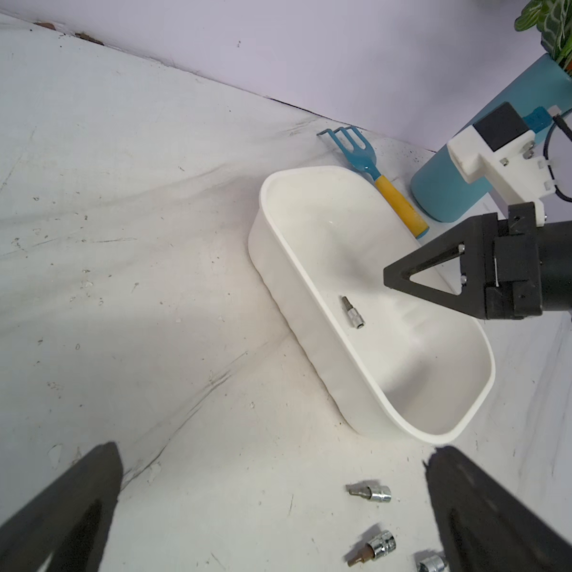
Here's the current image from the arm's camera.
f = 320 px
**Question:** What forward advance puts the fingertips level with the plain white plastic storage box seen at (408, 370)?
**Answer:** approx. 7.6 inches

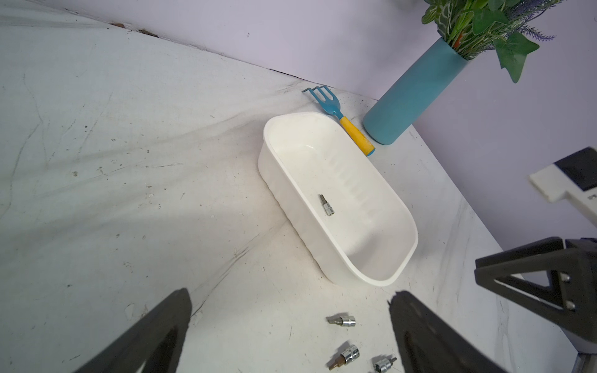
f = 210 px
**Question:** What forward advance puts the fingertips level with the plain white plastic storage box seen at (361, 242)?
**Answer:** approx. 7.6 inches

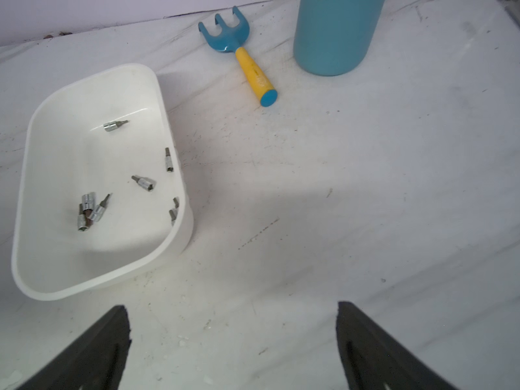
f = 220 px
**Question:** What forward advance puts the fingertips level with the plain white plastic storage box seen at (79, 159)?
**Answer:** approx. 9.1 inches

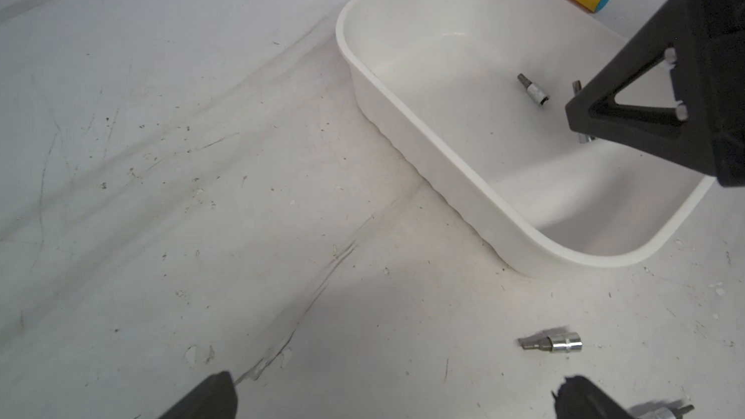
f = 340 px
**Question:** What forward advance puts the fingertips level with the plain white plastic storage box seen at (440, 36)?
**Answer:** approx. 11.4 inches

